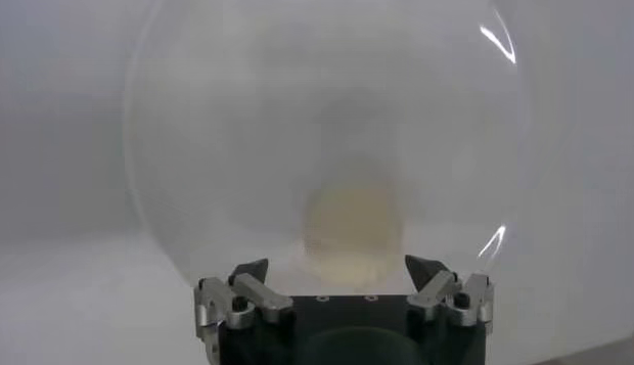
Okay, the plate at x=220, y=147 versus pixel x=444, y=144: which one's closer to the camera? The plate at x=220, y=147
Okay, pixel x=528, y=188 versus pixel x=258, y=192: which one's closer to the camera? Pixel x=258, y=192
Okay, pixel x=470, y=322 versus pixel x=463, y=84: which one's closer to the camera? Pixel x=470, y=322
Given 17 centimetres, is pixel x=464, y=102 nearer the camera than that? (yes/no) No
